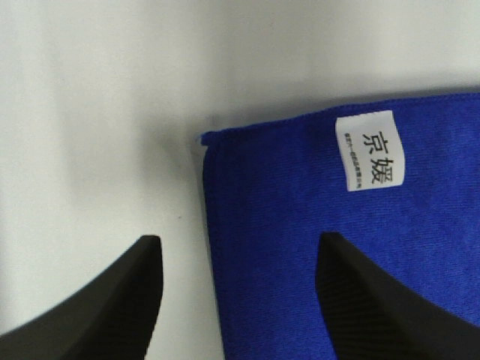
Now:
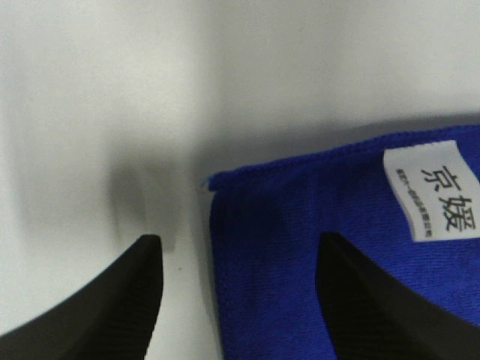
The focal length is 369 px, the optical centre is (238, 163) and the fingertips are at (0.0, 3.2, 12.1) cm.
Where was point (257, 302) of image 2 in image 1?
[241, 243]
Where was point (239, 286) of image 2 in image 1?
[227, 229]
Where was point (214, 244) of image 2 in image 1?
[206, 194]
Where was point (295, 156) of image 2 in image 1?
[268, 121]
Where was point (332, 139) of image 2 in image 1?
[297, 110]
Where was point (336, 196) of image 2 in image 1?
[302, 156]
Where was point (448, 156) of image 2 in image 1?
[384, 123]
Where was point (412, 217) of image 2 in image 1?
[349, 174]
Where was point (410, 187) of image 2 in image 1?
[352, 149]
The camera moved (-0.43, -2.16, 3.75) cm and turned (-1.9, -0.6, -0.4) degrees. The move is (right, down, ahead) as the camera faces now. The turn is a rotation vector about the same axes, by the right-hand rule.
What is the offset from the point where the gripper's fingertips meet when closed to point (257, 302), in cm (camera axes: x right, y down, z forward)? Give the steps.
Match in image 1: (241, 243)
Lens distortion: small
With the camera's turn undone = (241, 243) rotated by (1.9, 0.6, 0.4) degrees = (244, 230)
Shift in y = 230 - 302 = -72 px
Pixels from centre = 230 - 163 = 67 px
Depth = (focal length * move down - pixels from centre * move ahead) / shift = (369 * (-2.16) - 67 * 3.75) / (-72) = (-797.04 - 251.25) / (-72) = -1048.29 / (-72) = 14.6 cm
Right of the camera = (x - centre x) * depth / focal length = (257 - 238) * 14.6 / 369 = 0.8 cm
Down from the camera = (y - centre y) * depth / focal length = (302 - 163) * 14.6 / 369 = 5.5 cm
Offset = (right, down, depth) - fingertips = (0.8, 5.5, 14.6) - (0.0, 3.2, 12.1) = (0.8, 2.3, 2.5) cm
Between the fingers? no
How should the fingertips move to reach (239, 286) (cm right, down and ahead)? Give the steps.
Match in image 1: (227, 229)
Lens distortion: small
With the camera's turn undone = (227, 229) rotated by (1.9, 0.6, 0.4) degrees = (231, 216)
Shift in y = 216 - 286 = -70 px
Pixels from centre = 216 - 163 = 53 px
Depth = (focal length * move down - pixels from centre * move ahead) / shift = (369 * (-2.16) - 53 * 3.75) / (-70) = (-797.04 - 198.75) / (-70) = -995.79 / (-70) = 14.2 cm
Right of the camera = (x - centre x) * depth / focal length = (239 - 238) * 14.2 / 369 = 0.0 cm
Down from the camera = (y - centre y) * depth / focal length = (286 - 163) * 14.2 / 369 = 4.7 cm
Offset = (right, down, depth) - fingertips = (0.0, 4.7, 14.2) - (0.0, 3.2, 12.1) = (0.0, 1.5, 2.1) cm
Between the fingers? no
